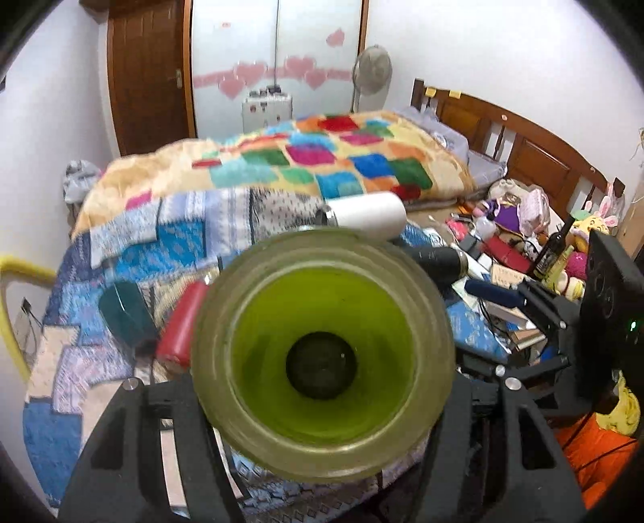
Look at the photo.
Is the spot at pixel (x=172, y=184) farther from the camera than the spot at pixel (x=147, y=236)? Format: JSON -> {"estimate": true}
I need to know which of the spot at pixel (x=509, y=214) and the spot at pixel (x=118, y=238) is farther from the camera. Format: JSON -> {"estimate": "spot at pixel (x=509, y=214)"}
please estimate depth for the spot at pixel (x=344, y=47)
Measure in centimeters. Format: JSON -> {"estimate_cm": 159.9}
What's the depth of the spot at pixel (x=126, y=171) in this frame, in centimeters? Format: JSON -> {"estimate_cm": 58.3}
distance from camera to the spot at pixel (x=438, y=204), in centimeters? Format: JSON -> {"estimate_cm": 90.5}
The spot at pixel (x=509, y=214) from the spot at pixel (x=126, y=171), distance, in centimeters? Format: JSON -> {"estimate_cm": 143.7}
